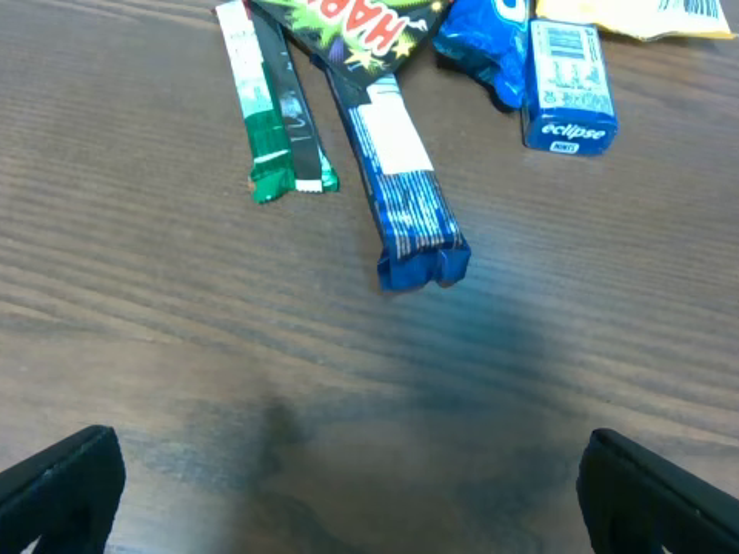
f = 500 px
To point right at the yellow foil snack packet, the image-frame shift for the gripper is up.
